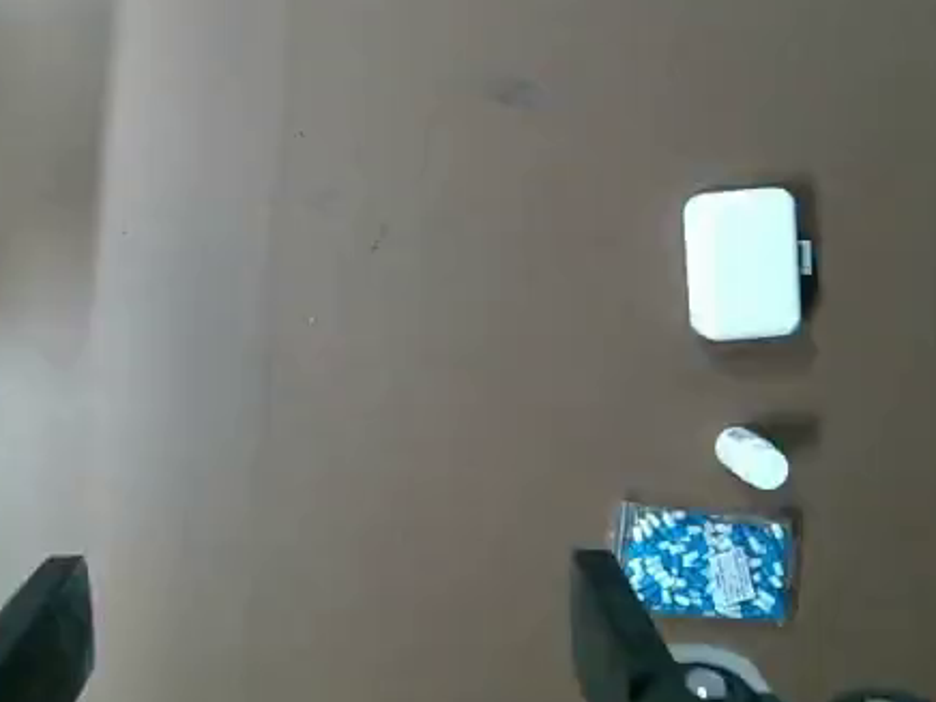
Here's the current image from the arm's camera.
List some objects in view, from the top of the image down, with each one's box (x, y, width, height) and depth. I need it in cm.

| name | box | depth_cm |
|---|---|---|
| white plastic box | [683, 187, 120, 154] | 60.0 |
| white round object | [715, 427, 75, 65] | 60.9 |
| blue and white packet | [614, 500, 182, 125] | 64.0 |

